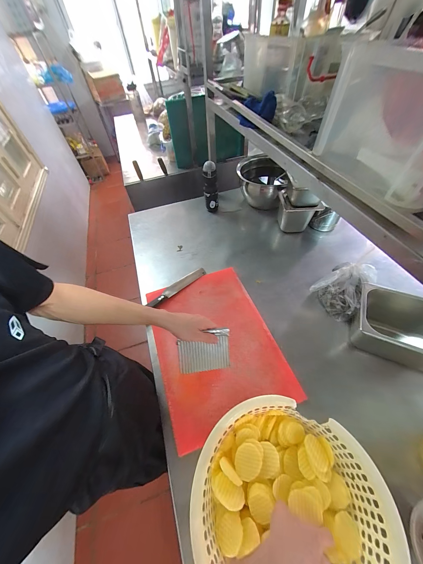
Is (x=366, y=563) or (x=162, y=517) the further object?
(x=162, y=517)

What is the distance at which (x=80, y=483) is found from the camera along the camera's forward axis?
0.982 ft

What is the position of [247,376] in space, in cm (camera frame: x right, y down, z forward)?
(10.2, 26.5, 58.3)

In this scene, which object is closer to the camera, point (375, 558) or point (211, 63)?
point (375, 558)

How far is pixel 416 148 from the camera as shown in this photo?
0.267 meters

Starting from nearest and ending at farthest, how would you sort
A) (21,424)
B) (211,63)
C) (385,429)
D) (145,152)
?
(21,424)
(385,429)
(211,63)
(145,152)

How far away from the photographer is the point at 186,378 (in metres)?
0.595

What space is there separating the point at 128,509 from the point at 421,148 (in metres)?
1.653

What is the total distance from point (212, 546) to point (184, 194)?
4.549ft

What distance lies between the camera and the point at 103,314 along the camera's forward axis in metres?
0.436

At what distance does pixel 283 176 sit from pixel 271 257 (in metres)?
0.481

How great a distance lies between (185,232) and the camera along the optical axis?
1.010 m

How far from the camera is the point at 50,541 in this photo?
0.969m

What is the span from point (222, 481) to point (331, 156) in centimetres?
66.3

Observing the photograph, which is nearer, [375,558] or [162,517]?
[375,558]

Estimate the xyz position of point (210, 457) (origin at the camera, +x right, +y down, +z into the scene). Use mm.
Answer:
(-3, 354, 419)

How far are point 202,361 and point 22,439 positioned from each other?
13.44 inches

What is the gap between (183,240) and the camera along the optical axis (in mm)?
975

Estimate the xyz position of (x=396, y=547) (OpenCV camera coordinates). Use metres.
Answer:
(0.299, 0.430, 0.336)

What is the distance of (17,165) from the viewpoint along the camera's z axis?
57.30 inches

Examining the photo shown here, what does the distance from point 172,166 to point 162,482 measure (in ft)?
6.274

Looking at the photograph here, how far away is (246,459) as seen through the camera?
0.428 meters

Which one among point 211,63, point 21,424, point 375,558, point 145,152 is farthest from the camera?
point 145,152
